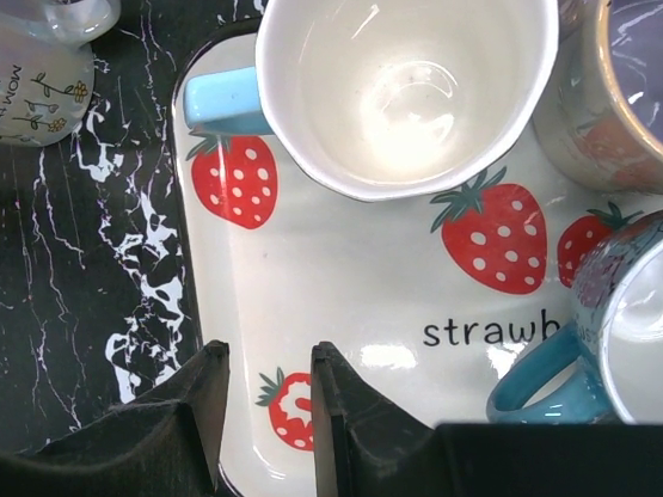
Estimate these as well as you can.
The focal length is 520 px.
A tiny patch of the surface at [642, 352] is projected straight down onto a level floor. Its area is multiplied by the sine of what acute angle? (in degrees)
about 87 degrees
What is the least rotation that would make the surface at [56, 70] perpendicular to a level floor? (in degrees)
about 1 degree
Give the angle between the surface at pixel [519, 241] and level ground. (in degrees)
about 0 degrees
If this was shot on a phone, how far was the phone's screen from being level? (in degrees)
about 13 degrees
